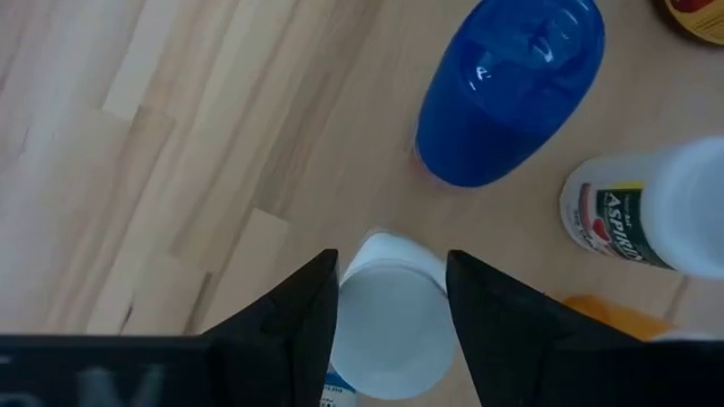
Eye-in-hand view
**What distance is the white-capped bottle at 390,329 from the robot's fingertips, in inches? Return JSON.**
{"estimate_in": 0.7}

